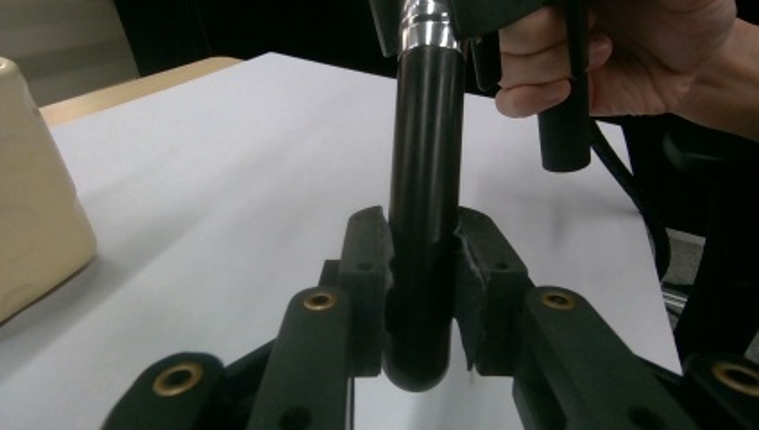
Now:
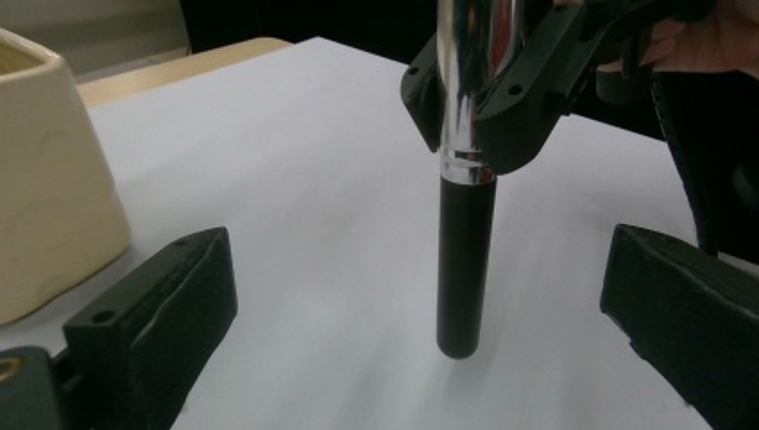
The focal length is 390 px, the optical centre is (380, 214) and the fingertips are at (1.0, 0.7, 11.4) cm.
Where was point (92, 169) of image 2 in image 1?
[52, 174]
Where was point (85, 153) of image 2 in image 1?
[44, 157]
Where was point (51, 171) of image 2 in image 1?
[9, 175]
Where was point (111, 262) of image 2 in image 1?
[77, 273]
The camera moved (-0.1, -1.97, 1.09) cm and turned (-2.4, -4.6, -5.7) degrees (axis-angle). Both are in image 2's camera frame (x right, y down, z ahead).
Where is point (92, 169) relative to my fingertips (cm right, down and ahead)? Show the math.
In image 1: (52, 174)
Lens distortion: small
Corrected for the turn = (52, 174) rotated by (2.4, 4.6, 5.7) degrees = (106, 131)
Disparity in y = 131 - 169 = -38 px
Pixels from centre = 131 - 214 = -83 px
Depth = (focal length * move down - pixels from centre * move ahead) / disparity = (390 * (-1.97) - (-83) * 1.09) / (-38) = (-768.3 - (-90.47)) / (-38) = -677.83 / (-38) = 17.8 cm
Right of the camera ≈ -13.3 cm
Down from the camera ≈ -2.1 cm
Offset = (right, down, depth) - fingertips = (-13.3, -2.1, 17.8) - (1.0, 0.7, 11.4) = (-14.3, -2.8, 6.4) cm
Between the fingers? no
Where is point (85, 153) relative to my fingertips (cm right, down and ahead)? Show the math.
In image 1: (44, 157)
Lens distortion: small
Corrected for the turn = (44, 157) rotated by (2.4, 4.6, 5.7) degrees = (100, 114)
Disparity in y = 114 - 153 = -39 px
Pixels from centre = 114 - 214 = -100 px
Depth = (focal length * move down - pixels from centre * move ahead) / disparity = (390 * (-1.97) - (-100) * 1.09) / (-39) = (-768.3 - (-109)) / (-39) = -659.3 / (-39) = 16.9 cm
Right of the camera ≈ -13.0 cm
Down from the camera ≈ -2.7 cm
Offset = (right, down, depth) - fingertips = (-13.0, -2.7, 16.9) - (1.0, 0.7, 11.4) = (-14.0, -3.4, 5.5) cm
Between the fingers? no
